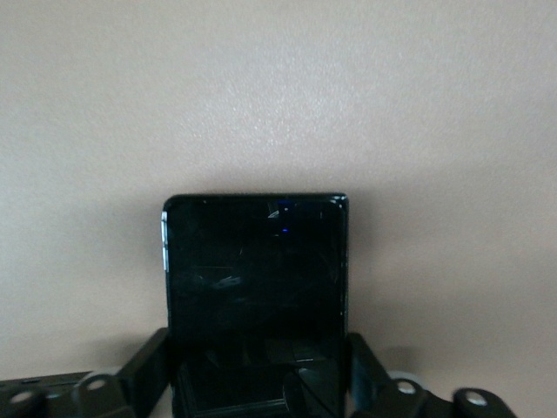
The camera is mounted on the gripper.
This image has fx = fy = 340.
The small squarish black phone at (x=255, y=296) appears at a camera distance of 129 millimetres.
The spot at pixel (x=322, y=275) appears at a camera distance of 128 millimetres.
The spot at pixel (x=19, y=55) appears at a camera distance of 131 millimetres.
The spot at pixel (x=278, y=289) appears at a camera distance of 129 millimetres.
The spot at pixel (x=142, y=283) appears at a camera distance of 143 millimetres.
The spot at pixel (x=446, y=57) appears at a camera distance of 129 millimetres.
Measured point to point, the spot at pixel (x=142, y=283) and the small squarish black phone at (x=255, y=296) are 51 millimetres apart.
